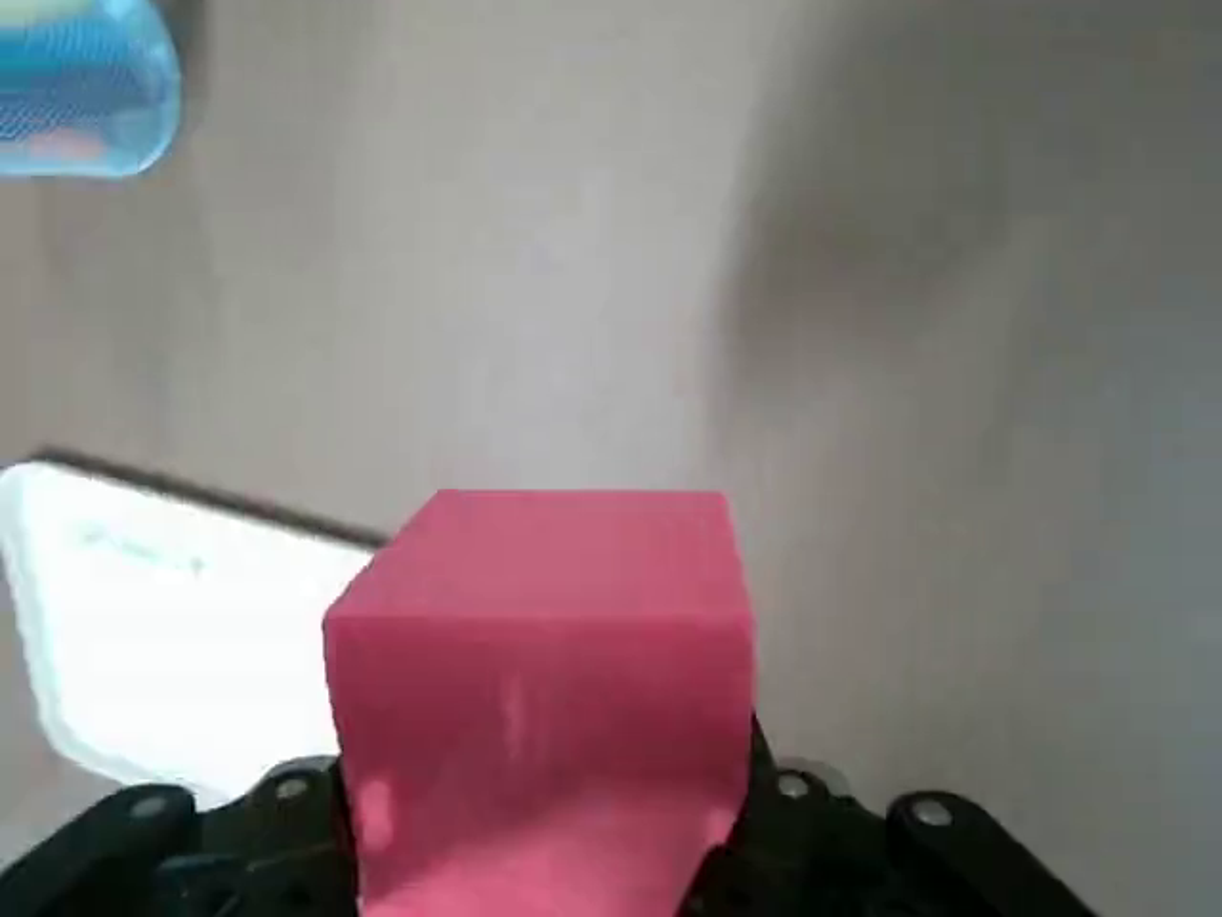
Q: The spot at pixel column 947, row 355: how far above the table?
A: 0.0 cm
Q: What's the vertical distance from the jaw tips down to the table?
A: 16.8 cm
